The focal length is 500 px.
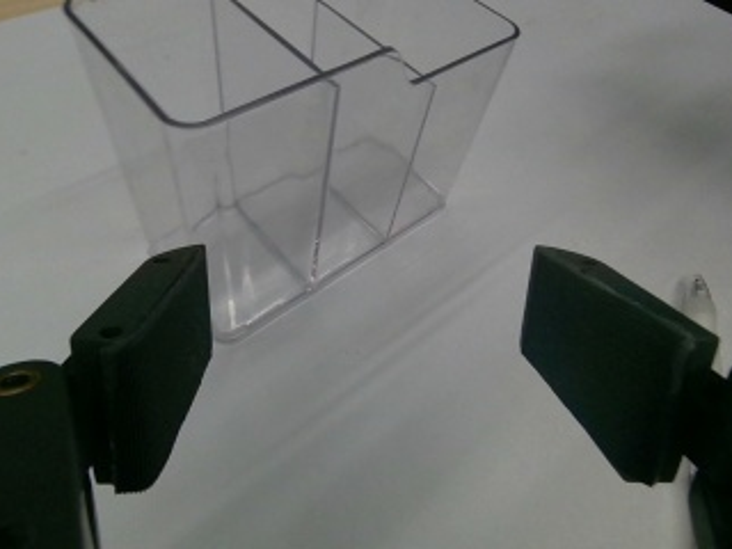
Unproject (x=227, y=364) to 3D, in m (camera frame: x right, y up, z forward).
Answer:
(-0.051, -0.033, 0.179)

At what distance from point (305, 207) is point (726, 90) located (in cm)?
32.8

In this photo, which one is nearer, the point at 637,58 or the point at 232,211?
the point at 232,211

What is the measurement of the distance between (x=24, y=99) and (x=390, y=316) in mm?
213

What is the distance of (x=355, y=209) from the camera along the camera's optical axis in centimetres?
17.7

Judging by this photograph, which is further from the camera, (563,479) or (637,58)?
(637,58)

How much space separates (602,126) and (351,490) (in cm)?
24.8

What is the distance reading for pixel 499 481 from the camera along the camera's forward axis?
0.564 feet

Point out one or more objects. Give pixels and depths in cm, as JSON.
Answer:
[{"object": "pen", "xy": [701, 300], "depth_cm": 22.5}]

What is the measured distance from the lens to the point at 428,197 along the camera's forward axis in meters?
0.217

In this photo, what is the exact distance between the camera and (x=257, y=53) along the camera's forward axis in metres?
0.174

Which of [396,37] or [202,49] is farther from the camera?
[396,37]

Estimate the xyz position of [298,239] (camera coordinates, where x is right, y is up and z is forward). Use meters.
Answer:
(-0.023, 0.012, 0.166)

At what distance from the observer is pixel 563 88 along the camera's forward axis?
311mm

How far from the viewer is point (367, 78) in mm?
131

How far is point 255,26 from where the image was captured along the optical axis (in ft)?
0.547

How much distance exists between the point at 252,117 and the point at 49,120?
0.180m

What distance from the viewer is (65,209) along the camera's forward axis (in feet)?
0.678
